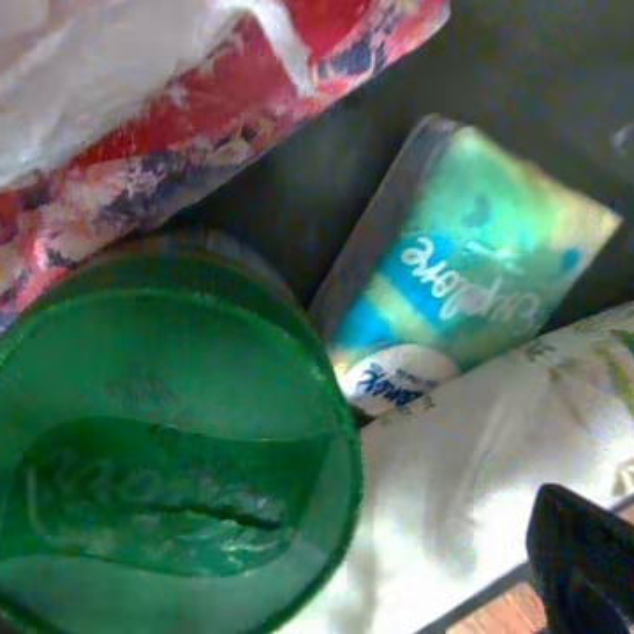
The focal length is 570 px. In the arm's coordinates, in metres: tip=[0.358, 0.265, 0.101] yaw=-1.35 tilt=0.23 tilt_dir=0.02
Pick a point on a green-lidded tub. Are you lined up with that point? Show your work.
Green-lidded tub: at (154, 448)
Where the gripper would land: (244, 520)
Error right in the image ≈ -0.014 m
Error up in the image ≈ 0.015 m
Image right, in the arm's axes = (cos(yaw), sin(yaw)) = (cos(-1.35), sin(-1.35)) = (0.219, -0.976)
Image up, in the arm's axes = (-sin(yaw), cos(yaw)) = (0.976, 0.219)
Move = error right × image right + error up × image up = -0.014 × (0.219, -0.976) + 0.015 × (0.976, 0.219) = (0.012, 0.017) m
Target = tip + move = (0.358, 0.265) + (0.012, 0.017) = (0.370, 0.282) m
Length of the move = √(0.012² + 0.017²) = 0.021 m
Lined up (within 0.02 m)? 0.021 ≥ 0.02, so no
